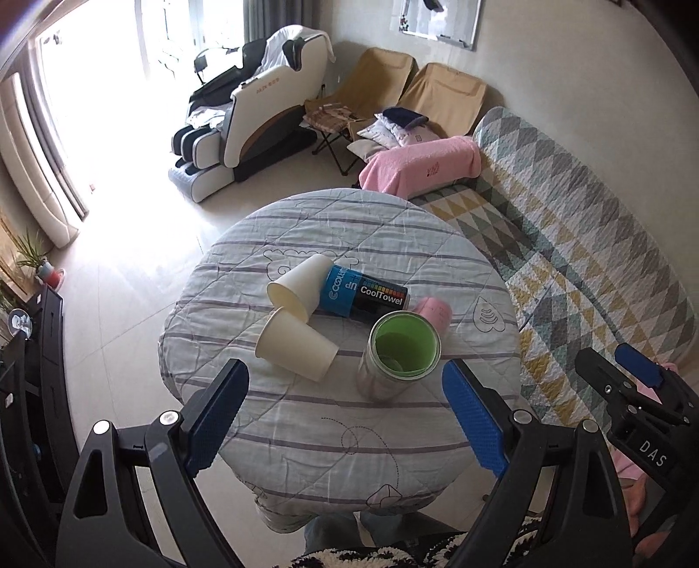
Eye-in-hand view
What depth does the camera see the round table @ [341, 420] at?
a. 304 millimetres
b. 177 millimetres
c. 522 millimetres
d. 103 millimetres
a. 304 millimetres

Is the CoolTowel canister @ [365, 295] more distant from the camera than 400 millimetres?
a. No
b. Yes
a. No

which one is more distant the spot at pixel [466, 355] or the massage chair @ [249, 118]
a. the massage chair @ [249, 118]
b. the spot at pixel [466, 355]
a. the massage chair @ [249, 118]

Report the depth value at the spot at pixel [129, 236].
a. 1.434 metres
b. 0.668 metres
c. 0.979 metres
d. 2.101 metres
a. 1.434 metres

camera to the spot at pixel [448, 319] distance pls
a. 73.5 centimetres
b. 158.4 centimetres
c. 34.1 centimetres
c. 34.1 centimetres

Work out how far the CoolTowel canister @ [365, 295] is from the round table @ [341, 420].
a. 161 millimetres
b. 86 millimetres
a. 161 millimetres

